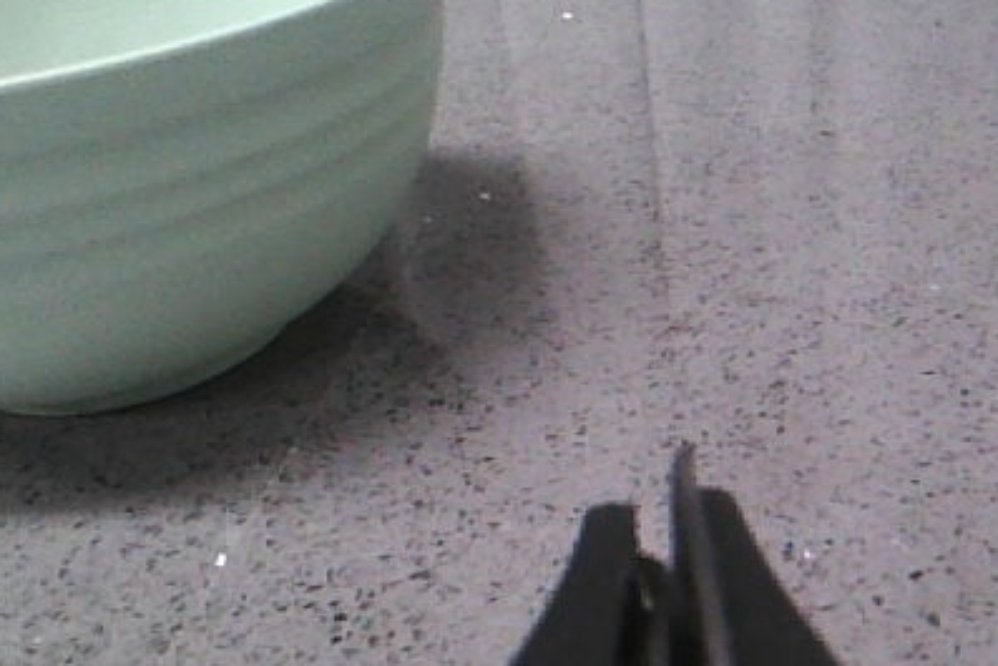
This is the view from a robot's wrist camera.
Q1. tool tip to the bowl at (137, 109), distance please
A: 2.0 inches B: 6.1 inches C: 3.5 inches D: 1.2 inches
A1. B: 6.1 inches

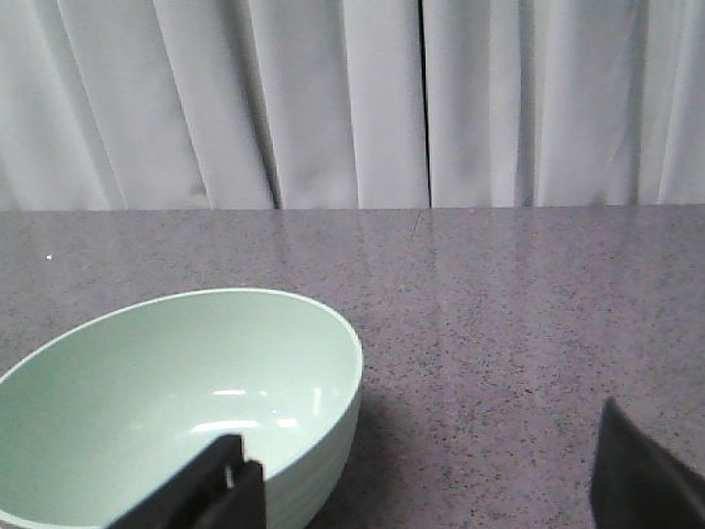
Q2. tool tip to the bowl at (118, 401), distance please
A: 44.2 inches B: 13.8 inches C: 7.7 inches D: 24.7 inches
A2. B: 13.8 inches

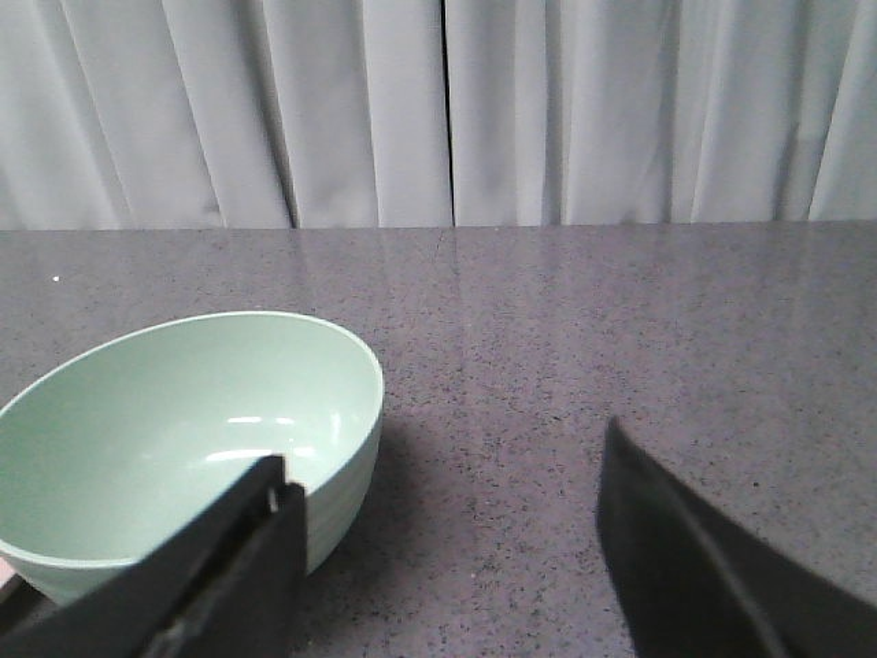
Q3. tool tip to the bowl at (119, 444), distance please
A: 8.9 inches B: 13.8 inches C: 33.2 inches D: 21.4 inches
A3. B: 13.8 inches

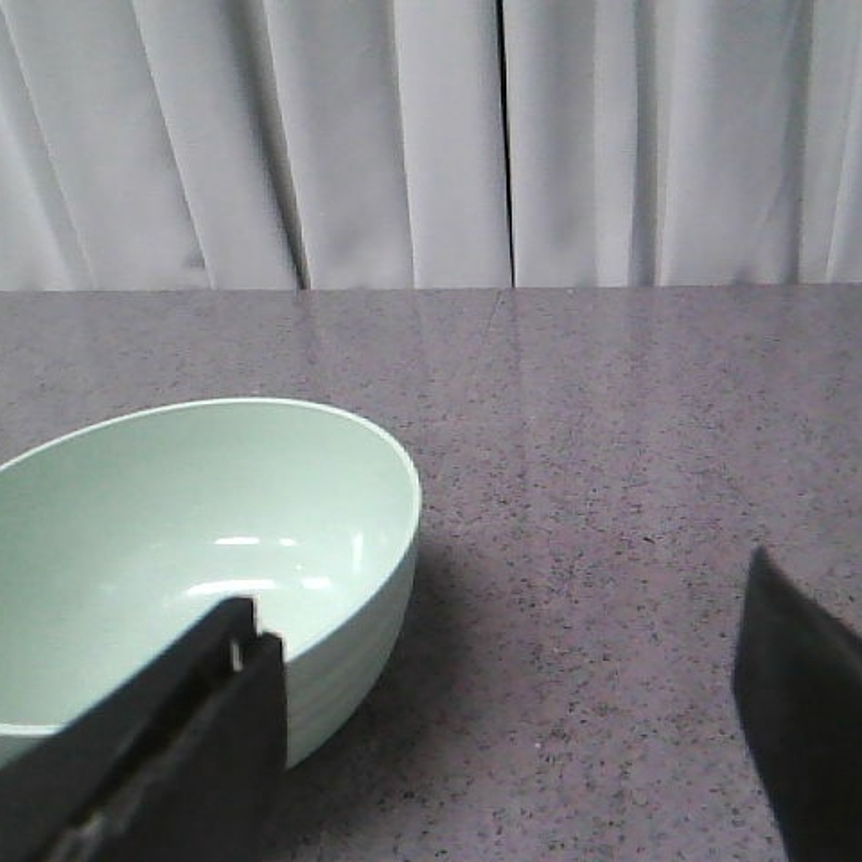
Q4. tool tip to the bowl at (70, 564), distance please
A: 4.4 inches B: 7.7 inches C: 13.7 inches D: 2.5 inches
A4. C: 13.7 inches

